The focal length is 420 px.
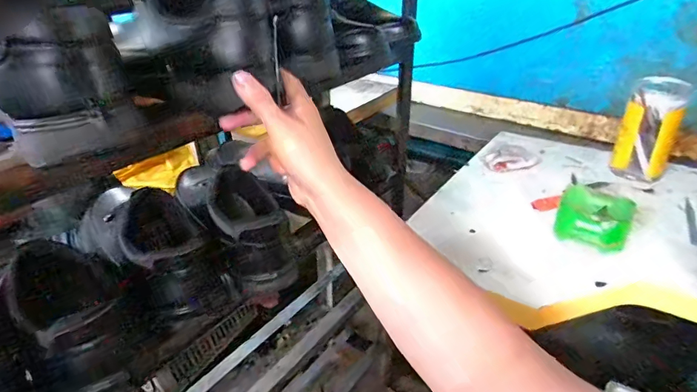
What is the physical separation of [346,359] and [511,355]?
3.038 feet

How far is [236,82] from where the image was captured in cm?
35.5

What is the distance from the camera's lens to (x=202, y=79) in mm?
403

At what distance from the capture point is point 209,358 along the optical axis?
1298mm

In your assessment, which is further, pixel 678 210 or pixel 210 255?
pixel 678 210

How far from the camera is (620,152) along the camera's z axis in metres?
0.81

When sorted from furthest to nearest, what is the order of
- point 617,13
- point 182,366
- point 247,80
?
point 182,366 > point 617,13 > point 247,80

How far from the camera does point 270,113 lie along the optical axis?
0.36m

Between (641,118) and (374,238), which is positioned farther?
(641,118)

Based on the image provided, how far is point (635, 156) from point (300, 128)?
2.295ft

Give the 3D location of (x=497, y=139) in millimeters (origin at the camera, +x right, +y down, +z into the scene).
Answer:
(349, -133, 996)

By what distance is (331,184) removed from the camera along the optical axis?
14.47 inches

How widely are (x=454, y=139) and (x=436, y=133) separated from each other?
0.179 feet

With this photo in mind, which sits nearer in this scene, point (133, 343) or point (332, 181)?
point (332, 181)

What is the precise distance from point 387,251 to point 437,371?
0.11 m

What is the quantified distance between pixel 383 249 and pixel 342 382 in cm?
95.5

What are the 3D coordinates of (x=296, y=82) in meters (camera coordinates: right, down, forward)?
(-0.050, -0.111, 0.413)

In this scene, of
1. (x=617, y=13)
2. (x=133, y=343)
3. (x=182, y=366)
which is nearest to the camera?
(x=133, y=343)

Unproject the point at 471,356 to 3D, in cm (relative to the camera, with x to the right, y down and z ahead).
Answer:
(10.1, 13.2, 35.1)

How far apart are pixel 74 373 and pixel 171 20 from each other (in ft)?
1.13

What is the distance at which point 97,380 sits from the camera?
1.358ft

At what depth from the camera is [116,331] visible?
0.44 m

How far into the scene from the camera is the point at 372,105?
1.21 metres
